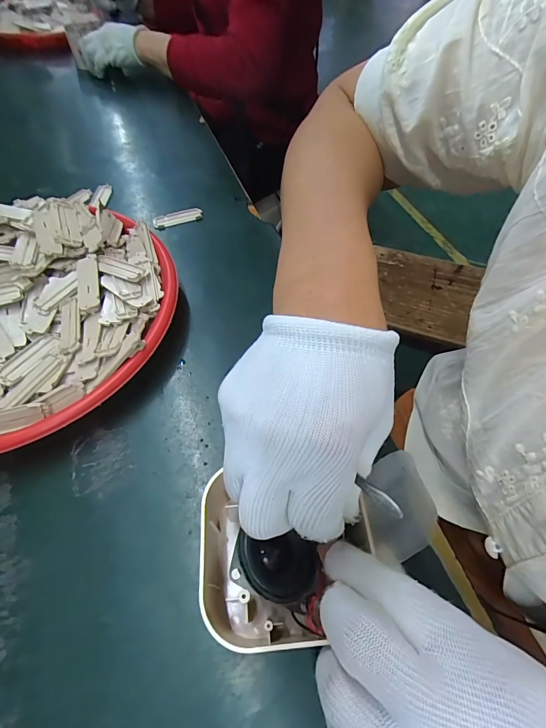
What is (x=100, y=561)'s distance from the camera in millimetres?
232

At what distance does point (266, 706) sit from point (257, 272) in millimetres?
347

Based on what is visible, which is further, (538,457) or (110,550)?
(110,550)

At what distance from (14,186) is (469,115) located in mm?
557

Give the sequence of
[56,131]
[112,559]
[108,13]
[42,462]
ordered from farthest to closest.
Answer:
[108,13], [56,131], [42,462], [112,559]

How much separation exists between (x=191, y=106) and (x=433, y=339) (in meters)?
0.59

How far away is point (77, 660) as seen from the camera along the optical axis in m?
0.20

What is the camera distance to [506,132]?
7.89 inches

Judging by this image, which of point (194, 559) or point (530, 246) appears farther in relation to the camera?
point (194, 559)

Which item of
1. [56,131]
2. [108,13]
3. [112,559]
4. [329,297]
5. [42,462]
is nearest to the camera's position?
[329,297]

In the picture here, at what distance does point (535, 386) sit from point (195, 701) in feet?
0.80

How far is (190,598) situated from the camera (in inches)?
8.73

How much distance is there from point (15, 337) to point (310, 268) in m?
0.26

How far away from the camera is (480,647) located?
0.435ft

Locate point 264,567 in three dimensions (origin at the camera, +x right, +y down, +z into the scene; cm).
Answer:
(-0.5, 10.8, 18.9)

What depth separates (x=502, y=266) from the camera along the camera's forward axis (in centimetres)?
19.2

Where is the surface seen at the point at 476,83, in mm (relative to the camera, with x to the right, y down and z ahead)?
(115, -158, 201)

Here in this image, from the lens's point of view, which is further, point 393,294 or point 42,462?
point 393,294

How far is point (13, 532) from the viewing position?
0.24m

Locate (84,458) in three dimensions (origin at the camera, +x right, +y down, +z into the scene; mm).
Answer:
(-142, 71, 269)

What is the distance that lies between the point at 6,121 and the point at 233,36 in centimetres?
42.7

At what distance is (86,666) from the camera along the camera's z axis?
20.1 centimetres

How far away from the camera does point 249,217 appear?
1.447 feet
